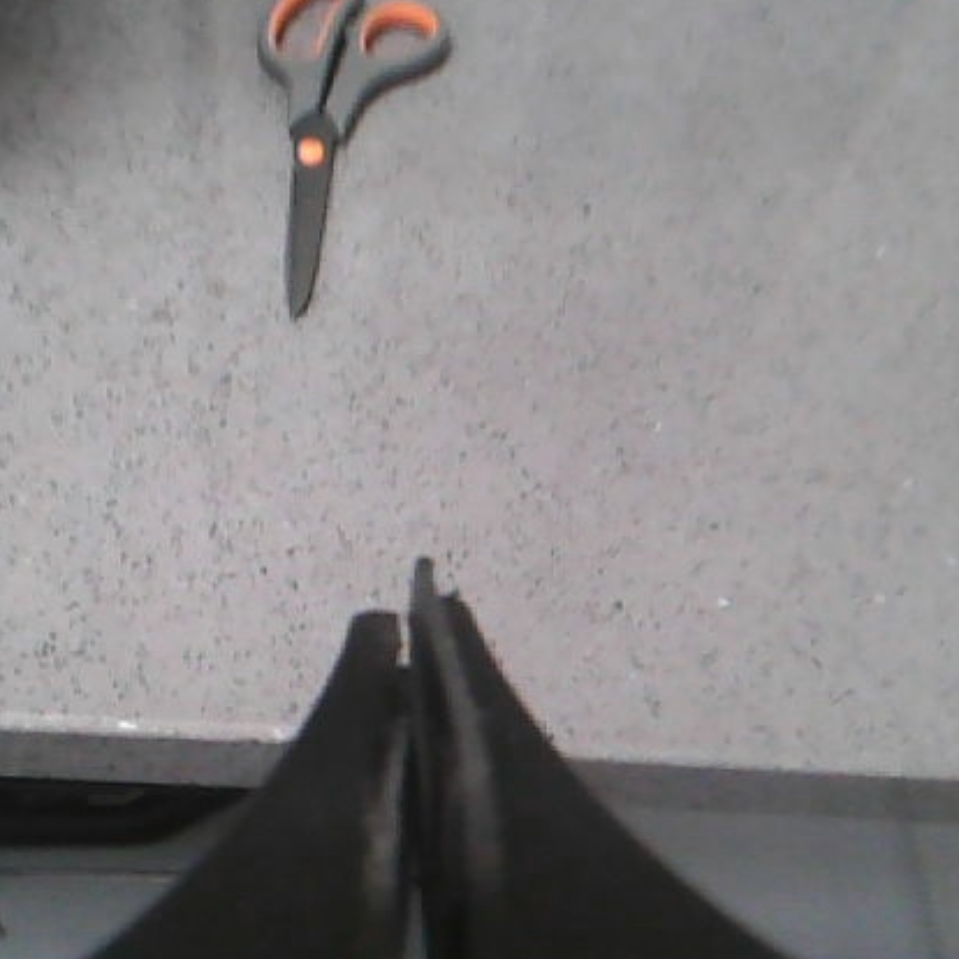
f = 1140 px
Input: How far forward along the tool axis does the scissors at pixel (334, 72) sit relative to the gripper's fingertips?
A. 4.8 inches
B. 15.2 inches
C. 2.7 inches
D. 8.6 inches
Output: B. 15.2 inches
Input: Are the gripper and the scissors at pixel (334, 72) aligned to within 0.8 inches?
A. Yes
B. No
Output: B. No
